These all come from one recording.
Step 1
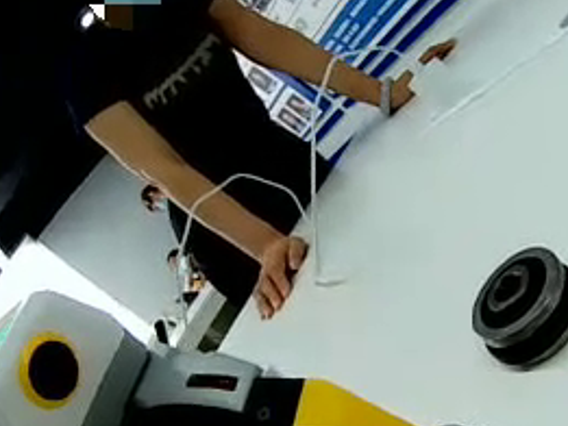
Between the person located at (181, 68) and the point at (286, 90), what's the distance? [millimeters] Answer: ~2349 millimetres
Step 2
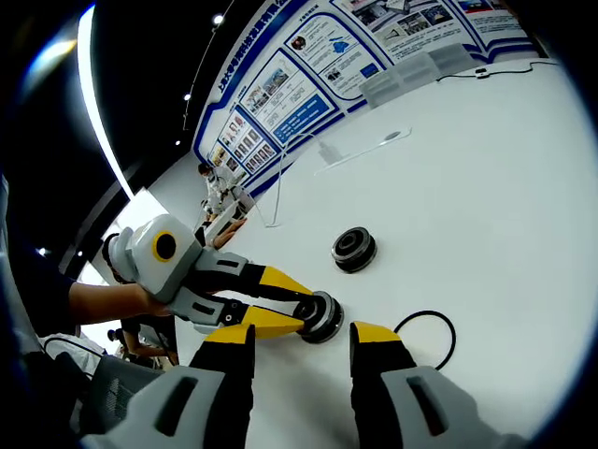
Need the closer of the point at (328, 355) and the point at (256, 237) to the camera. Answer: The point at (328, 355)
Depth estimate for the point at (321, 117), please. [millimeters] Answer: ~2077 millimetres
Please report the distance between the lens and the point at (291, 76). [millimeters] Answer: ~1752 millimetres
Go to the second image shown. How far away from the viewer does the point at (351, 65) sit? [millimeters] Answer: ~1391 millimetres
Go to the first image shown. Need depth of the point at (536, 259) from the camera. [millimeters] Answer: ~146 millimetres
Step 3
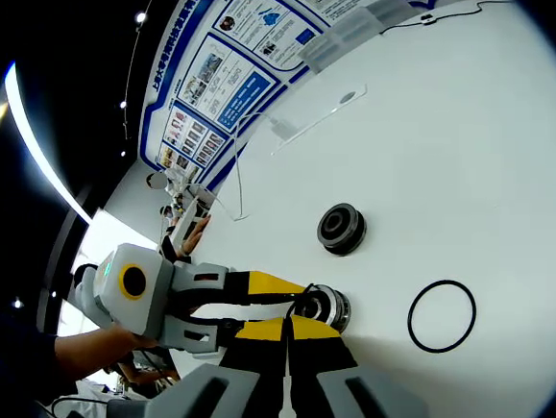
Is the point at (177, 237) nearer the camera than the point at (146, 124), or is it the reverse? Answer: The point at (177, 237)
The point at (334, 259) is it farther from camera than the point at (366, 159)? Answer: No
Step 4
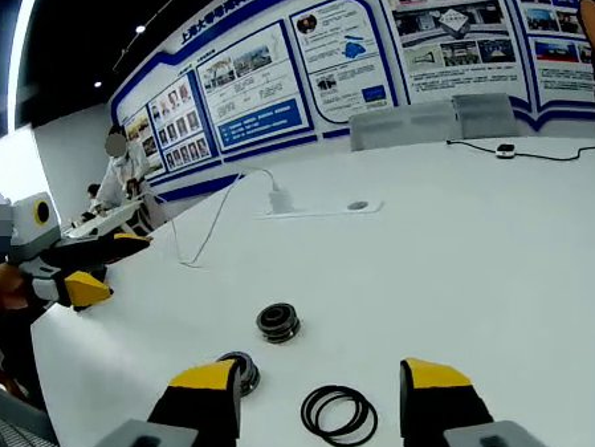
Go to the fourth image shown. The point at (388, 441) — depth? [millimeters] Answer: ~134 millimetres
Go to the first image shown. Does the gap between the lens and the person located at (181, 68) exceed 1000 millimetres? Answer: No
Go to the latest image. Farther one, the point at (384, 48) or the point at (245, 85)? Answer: The point at (245, 85)
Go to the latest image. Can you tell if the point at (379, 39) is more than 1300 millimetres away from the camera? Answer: Yes
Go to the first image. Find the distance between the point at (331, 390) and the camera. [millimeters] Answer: ~149 millimetres
